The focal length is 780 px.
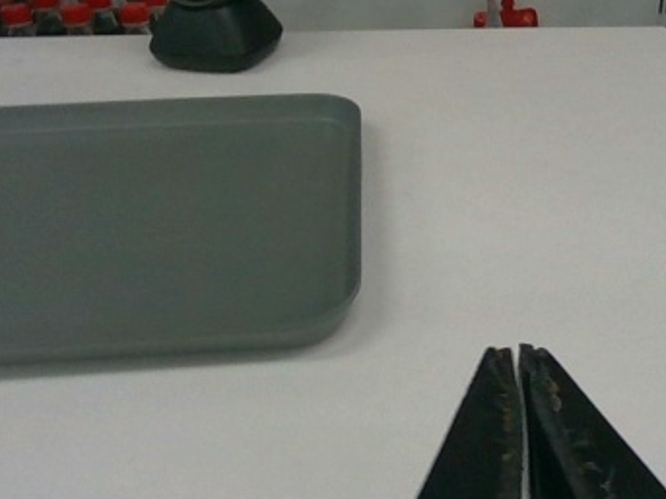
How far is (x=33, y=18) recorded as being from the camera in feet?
3.065

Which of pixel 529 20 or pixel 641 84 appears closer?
pixel 641 84

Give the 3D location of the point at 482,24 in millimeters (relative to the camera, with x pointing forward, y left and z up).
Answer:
(1071, -210, 319)

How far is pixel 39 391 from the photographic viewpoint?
347mm

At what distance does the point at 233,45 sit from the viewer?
62.7 cm

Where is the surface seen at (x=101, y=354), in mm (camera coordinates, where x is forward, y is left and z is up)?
(352, 97, -44)

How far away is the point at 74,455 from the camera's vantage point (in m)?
0.316

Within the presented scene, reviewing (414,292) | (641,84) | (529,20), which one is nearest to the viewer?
(414,292)

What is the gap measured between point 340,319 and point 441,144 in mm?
202

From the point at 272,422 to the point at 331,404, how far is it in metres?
0.024

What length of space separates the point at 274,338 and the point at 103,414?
2.87 inches

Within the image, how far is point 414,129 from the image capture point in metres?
0.533

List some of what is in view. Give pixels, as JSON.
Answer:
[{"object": "silver tray", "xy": [65, 222]}]

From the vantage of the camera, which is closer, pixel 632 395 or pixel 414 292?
pixel 632 395

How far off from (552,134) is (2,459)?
0.369m

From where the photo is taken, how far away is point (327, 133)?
0.521 m

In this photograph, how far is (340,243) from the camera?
412mm

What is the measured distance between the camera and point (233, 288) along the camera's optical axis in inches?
15.36
